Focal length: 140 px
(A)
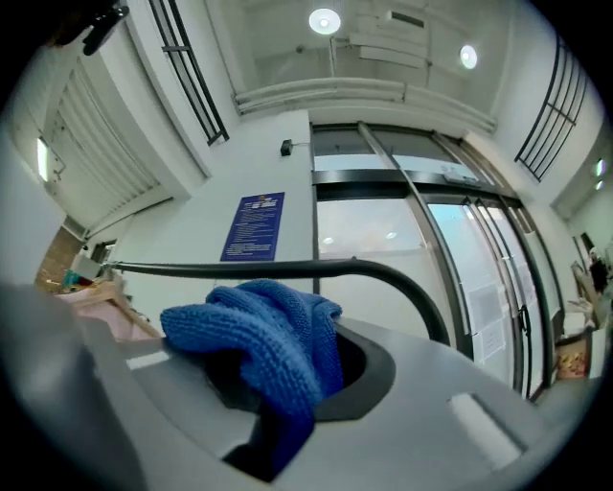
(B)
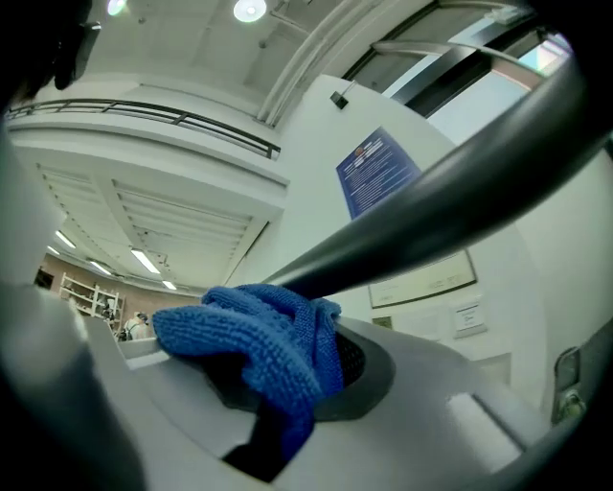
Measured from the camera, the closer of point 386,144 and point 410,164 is point 410,164.
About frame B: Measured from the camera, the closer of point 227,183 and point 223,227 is point 227,183.
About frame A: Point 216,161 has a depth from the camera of 134.1 centimetres.
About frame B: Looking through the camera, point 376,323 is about 38.4 centimetres away.
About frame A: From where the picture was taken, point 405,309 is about 74.2 centimetres away.
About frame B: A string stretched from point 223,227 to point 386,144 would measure 198.7 centimetres.
